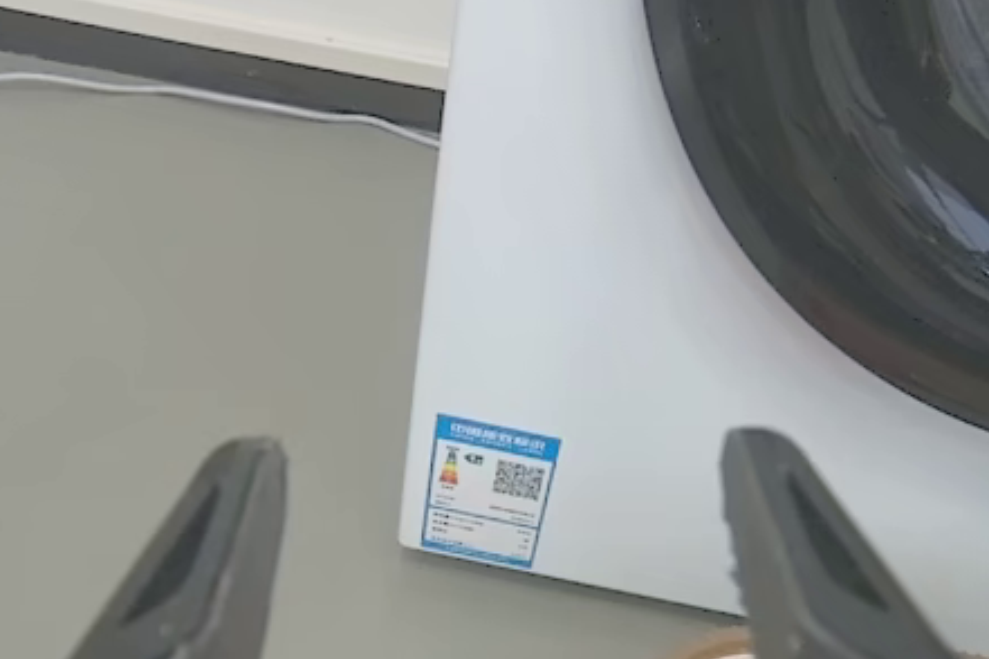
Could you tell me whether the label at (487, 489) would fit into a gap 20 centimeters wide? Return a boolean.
true
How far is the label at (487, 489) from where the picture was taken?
about 60.2 centimeters
